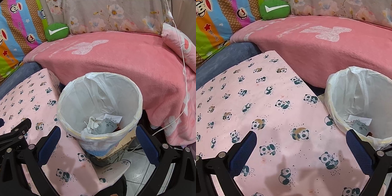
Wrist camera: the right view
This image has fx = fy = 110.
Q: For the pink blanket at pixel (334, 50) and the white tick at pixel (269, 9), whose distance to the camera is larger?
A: The white tick
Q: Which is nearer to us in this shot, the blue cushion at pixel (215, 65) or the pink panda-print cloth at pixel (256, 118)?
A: The pink panda-print cloth
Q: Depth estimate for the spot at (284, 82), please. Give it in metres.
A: 0.318 m
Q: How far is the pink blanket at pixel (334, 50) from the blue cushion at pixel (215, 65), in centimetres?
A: 74.0 cm
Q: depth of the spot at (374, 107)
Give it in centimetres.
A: 33.5 cm
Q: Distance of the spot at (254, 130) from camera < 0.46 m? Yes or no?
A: Yes
